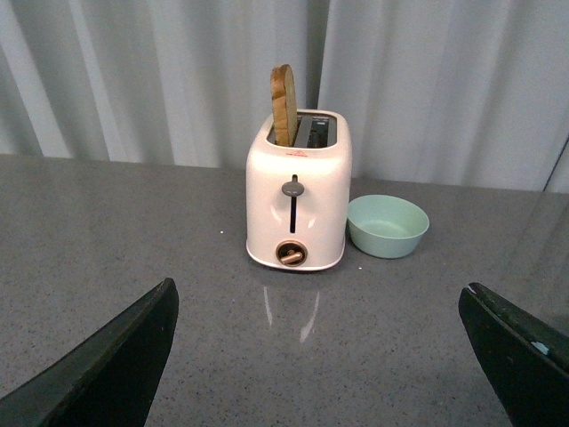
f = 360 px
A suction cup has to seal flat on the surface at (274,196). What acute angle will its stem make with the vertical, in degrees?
90
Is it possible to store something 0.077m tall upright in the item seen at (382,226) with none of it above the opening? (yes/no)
No
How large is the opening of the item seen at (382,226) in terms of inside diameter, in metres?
0.122
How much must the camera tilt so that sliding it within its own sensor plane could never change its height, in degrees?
60
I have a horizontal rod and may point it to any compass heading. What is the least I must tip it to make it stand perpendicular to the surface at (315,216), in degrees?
0
